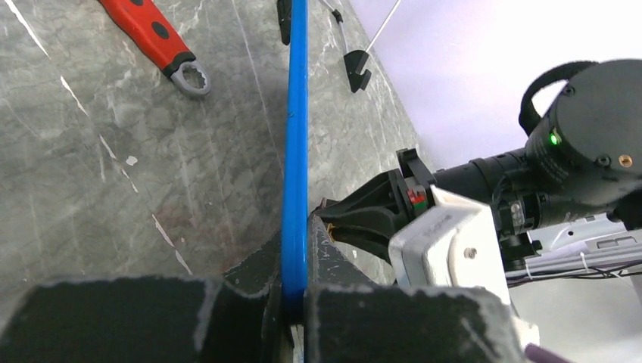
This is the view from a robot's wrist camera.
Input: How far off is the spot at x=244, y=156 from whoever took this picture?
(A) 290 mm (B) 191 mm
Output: A
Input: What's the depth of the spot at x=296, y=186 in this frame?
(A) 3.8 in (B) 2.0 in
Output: A
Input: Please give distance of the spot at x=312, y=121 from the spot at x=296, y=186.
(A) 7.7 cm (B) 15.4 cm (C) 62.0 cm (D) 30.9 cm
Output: D
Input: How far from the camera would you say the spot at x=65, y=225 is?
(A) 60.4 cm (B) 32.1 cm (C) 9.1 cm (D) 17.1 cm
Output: D
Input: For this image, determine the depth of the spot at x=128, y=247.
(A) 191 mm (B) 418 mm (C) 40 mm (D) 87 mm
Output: A
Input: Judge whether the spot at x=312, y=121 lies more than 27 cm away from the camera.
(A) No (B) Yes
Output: B
